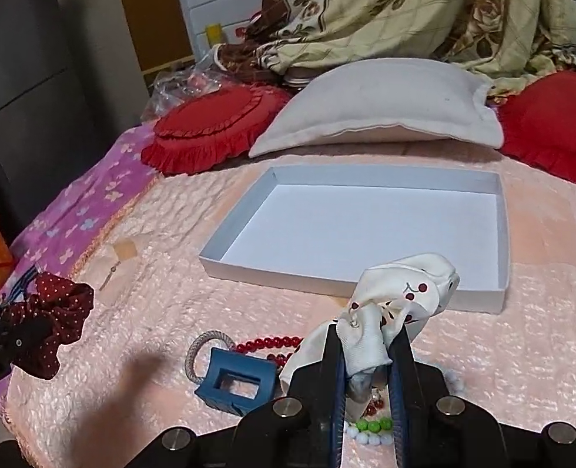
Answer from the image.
I need to know which of the point at <109, 253> and the point at <516, 164> is farther from the camera.
A: the point at <109, 253>
B: the point at <516, 164>
A: the point at <109, 253>
distance from the point at <207, 60> to the point at <203, 187>?
A: 371cm
B: 214cm
C: 124cm
D: 71cm
D: 71cm
What distance is the point at <328, 220> from the camera at?
A: 27cm
B: 138cm
C: 46cm
D: 80cm
C: 46cm
What's the range from the camera to the point at <203, 187>?
A: 30cm
B: 7cm
C: 14cm
D: 63cm
D: 63cm
Hey, which is nearer the camera, the point at <207, 60> or the point at <531, 18>?
A: the point at <531, 18>
B: the point at <207, 60>
A: the point at <531, 18>
From where this photo was taken, how far away is the point at <219, 151>?
A: 13cm
B: 23cm
C: 65cm
D: 38cm
C: 65cm
For the log: distance between the point at <516, 164> and the point at <109, 253>?
A: 66cm
B: 117cm
C: 21cm
D: 37cm
A: 66cm
How far is the point at <219, 151> from the point at <328, 220>?
A: 29cm
B: 16cm
A: 29cm
